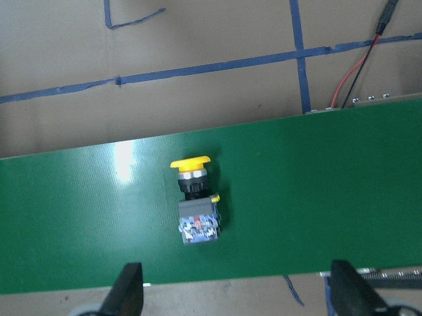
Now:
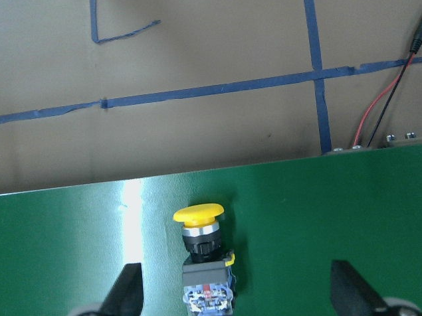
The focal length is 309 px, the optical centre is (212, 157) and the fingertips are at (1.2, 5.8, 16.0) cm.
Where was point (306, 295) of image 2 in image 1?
[278, 227]
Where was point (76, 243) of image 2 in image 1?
[90, 193]
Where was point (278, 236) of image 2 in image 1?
[255, 181]
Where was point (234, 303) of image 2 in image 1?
[219, 233]
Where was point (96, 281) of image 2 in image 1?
[106, 221]
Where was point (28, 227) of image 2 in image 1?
[50, 181]
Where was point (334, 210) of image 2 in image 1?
[305, 159]
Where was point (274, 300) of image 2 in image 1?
[252, 232]
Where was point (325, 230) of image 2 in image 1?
[296, 176]
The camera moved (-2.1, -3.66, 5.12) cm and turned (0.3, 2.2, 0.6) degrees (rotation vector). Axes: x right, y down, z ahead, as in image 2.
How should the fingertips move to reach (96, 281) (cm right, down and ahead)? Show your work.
In image 1: (106, 221)
Lens distortion: small
With the camera's turn undone = (106, 221) rotated by (-0.3, -2.2, -0.6) degrees = (93, 225)
Shift in y = 225 - 281 = -56 px
Pixels from centre = 225 - 157 = 68 px
Depth = (focal length * move down - pixels from centre * move ahead) / shift = (309 * (-3.66) - 68 * 5.12) / (-56) = (-1130.94 - 348.16) / (-56) = -1479.1 / (-56) = 26.4 cm
Right of the camera = (x - centre x) * depth / focal length = (96 - 212) * 26.4 / 309 = -9.9 cm
Down from the camera = (y - centre y) * depth / focal length = (281 - 157) * 26.4 / 309 = 10.6 cm
From the fingertips = (right, down, depth) - fingertips = (-9.9, 10.6, 26.4) - (1.2, 5.8, 16.0) = (-11.1, 4.8, 10.4) cm
Between the fingers? no
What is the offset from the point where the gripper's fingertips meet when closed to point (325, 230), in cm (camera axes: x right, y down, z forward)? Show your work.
In image 1: (296, 176)
Lens distortion: small
With the camera's turn undone = (296, 176) rotated by (-0.3, -2.2, -0.6) degrees = (284, 177)
Shift in y = 177 - 230 = -53 px
Pixels from centre = 177 - 157 = 20 px
Depth = (focal length * move down - pixels from centre * move ahead) / shift = (309 * (-3.66) - 20 * 5.12) / (-53) = (-1130.94 - 102.4) / (-53) = -1233.34 / (-53) = 23.3 cm
Right of the camera = (x - centre x) * depth / focal length = (325 - 212) * 23.3 / 309 = 8.5 cm
Down from the camera = (y - centre y) * depth / focal length = (230 - 157) * 23.3 / 309 = 5.5 cm
From the fingertips = (right, down, depth) - fingertips = (8.5, 5.5, 23.3) - (1.2, 5.8, 16.0) = (7.3, -0.3, 7.3) cm
Between the fingers? no
